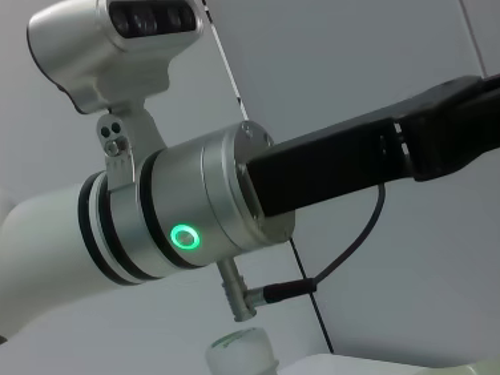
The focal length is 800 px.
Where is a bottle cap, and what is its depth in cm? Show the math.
Pixel: (240, 357)
Edge pixels: (210, 368), (270, 344)
Span in the image = √((270 − 210)² + (368 − 344)²) = 65 px
Actual span ≈ 3.1 cm
Distance from the camera = focal length × actual span ÷ span in the image = 800 × 3.1 ÷ 65 = 38.2 cm
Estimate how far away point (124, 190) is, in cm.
37.8
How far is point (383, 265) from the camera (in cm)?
82.6
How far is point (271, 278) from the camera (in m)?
0.97
